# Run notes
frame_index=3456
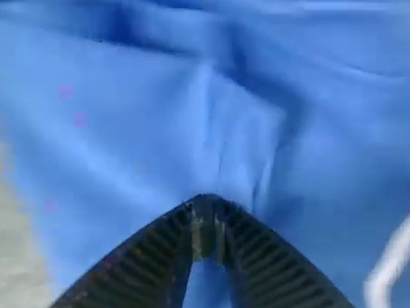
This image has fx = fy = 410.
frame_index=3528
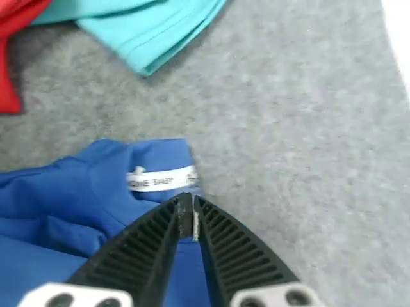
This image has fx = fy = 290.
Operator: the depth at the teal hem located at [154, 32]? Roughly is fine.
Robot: The camera is separated from the teal hem located at [154, 32] by 17 centimetres.
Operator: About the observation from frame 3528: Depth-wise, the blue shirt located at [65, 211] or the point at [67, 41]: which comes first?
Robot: Of the point at [67, 41] and the blue shirt located at [65, 211], the one nearer the lens is the blue shirt located at [65, 211].
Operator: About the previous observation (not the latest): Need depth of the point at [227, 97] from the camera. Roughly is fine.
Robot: The depth of the point at [227, 97] is 12 centimetres.
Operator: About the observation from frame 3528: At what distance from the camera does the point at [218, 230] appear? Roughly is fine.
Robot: The estimated depth of the point at [218, 230] from the camera is 11 centimetres.
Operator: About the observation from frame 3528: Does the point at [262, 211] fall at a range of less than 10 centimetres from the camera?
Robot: no
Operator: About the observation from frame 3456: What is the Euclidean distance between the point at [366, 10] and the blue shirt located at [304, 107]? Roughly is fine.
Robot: The direct distance between the point at [366, 10] and the blue shirt located at [304, 107] works out to 3 centimetres.
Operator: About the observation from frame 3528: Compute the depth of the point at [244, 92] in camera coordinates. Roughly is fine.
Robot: Seen from the camera, the point at [244, 92] lies at a depth of 21 centimetres.
